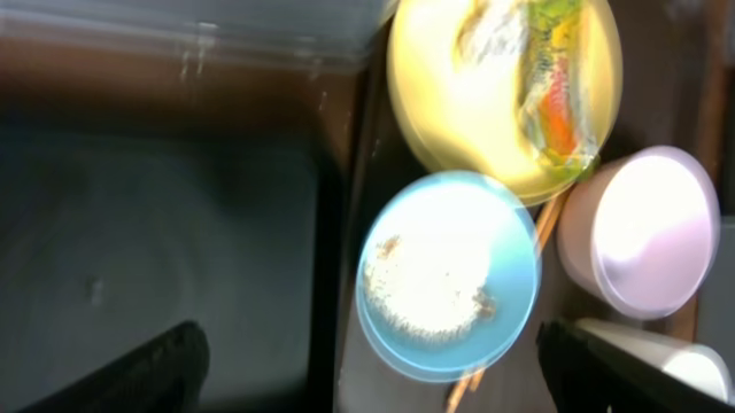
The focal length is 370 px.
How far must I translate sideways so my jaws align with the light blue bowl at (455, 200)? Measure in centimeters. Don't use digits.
Six centimetres right
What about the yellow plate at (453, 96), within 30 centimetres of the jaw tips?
Yes
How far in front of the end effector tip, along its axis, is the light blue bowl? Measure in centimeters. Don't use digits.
Fifteen centimetres
